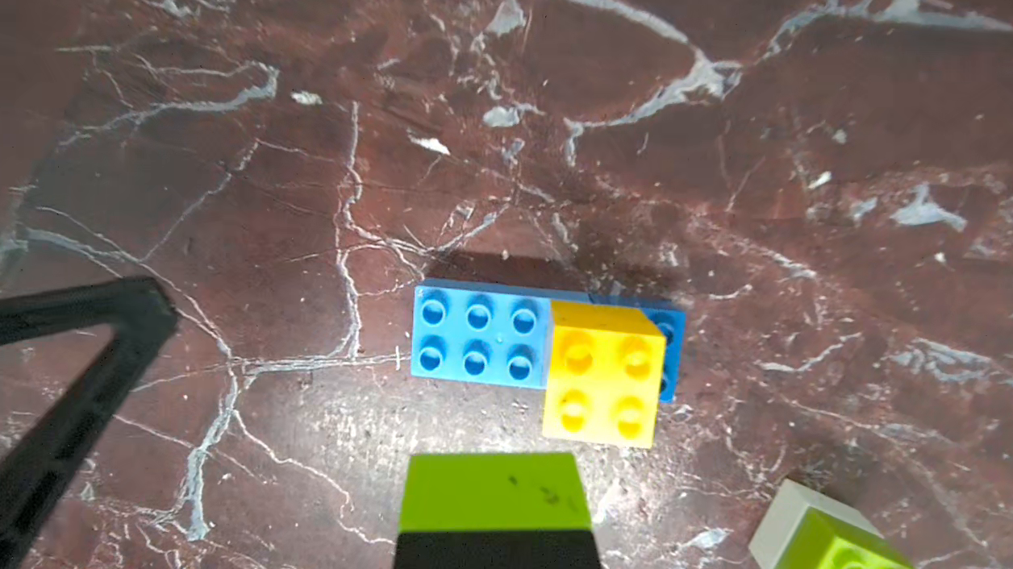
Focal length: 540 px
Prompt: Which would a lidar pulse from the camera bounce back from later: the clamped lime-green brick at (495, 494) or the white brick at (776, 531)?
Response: The white brick

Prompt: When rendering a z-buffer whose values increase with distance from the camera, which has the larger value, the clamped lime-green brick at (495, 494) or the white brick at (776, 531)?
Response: The white brick

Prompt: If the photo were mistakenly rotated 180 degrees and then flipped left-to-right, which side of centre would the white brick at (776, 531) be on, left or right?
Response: Right

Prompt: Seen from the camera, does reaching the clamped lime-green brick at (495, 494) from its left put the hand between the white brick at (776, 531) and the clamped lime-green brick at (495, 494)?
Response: No

